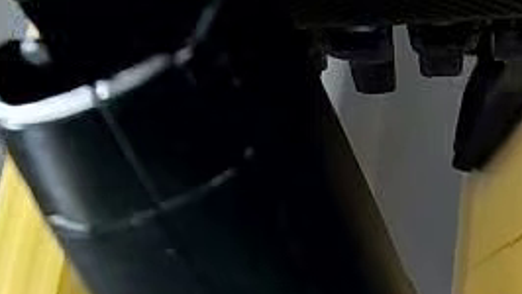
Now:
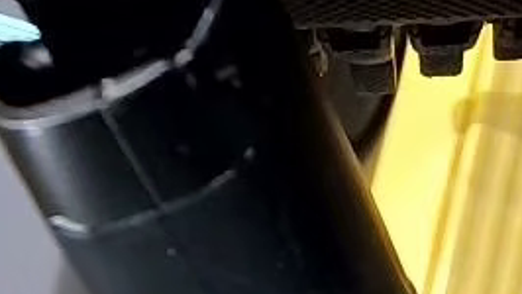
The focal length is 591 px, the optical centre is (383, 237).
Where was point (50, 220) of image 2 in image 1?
on the gripper
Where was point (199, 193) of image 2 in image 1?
on the gripper
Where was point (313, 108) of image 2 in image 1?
on the gripper
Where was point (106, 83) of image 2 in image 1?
on the gripper
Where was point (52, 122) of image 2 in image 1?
on the gripper
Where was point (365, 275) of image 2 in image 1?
on the gripper
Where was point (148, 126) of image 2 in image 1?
on the gripper
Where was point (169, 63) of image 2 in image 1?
on the gripper
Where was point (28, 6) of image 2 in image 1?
on the gripper
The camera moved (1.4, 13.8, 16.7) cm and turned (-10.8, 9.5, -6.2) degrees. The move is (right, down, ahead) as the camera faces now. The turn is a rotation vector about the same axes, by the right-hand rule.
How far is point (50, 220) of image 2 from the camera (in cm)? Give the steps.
Same point in image 1: it moves with the camera, so can't triangulate
Estimated depth ≈ 5.3 cm
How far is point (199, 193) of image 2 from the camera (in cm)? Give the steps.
Same point in image 1: it moves with the camera, so can't triangulate
Estimated depth ≈ 5.1 cm
